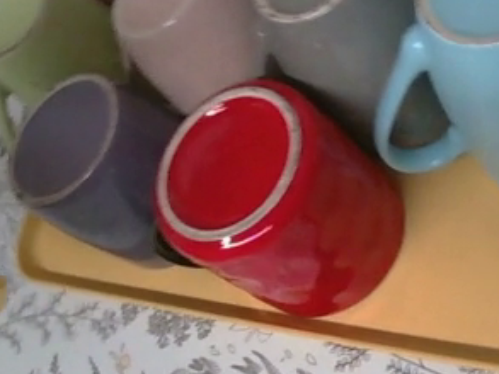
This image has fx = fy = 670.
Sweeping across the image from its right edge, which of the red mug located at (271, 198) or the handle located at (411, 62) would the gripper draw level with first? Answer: the handle
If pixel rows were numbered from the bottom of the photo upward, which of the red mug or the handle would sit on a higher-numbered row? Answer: the handle
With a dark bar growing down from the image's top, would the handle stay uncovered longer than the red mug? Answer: no
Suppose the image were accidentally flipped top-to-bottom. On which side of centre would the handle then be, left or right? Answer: right
